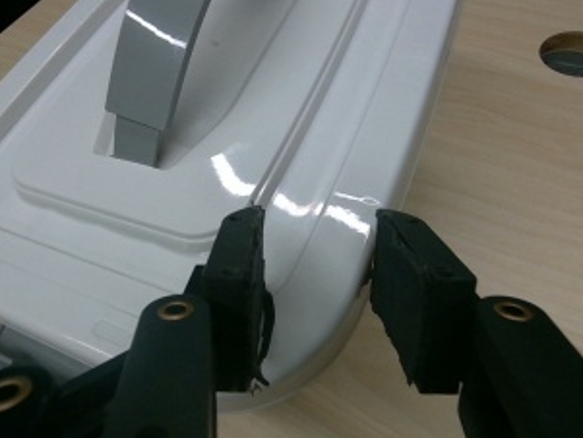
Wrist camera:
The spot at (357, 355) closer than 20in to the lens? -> yes
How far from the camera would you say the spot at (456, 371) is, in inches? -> 3.1in
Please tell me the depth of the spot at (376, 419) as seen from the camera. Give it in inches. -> 8.1in
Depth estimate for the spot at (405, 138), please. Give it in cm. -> 13.6cm
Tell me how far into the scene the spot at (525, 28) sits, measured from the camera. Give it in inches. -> 12.9in
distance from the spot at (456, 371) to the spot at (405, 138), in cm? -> 8.0cm
